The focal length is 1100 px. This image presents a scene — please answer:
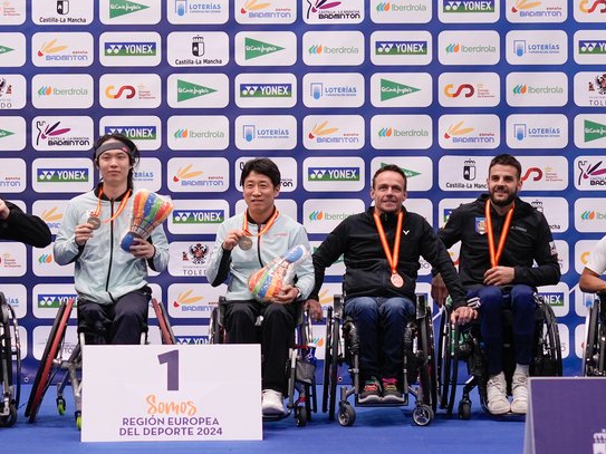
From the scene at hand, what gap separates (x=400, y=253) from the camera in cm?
497

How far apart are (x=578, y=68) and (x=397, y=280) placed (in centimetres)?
215

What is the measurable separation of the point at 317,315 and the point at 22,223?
136cm

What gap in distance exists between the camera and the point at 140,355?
419 centimetres

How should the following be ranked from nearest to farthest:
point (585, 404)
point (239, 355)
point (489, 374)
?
point (585, 404)
point (239, 355)
point (489, 374)

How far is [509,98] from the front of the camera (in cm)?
625

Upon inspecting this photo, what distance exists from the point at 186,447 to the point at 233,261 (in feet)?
3.66

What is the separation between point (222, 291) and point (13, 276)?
1196mm

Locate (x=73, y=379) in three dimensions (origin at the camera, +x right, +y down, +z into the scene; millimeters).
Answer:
(-988, 657, 4718)

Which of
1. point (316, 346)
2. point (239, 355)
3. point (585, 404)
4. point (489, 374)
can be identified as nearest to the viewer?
point (585, 404)

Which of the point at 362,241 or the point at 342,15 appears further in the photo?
the point at 342,15

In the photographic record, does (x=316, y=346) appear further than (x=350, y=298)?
Yes

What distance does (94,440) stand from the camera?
4170mm

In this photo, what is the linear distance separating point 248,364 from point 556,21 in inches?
123

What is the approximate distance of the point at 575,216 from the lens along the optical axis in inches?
248

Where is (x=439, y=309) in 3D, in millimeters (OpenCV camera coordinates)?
(772, 468, 6266)

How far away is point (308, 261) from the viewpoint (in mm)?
4861

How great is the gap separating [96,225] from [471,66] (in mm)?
2517

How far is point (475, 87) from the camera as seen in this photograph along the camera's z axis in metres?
6.24

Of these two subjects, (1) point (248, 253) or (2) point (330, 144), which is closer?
(1) point (248, 253)

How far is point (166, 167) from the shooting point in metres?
6.24

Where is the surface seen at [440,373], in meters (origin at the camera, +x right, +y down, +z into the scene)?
(0.72, 0.76, 5.77)

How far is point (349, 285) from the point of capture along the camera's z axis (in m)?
4.95
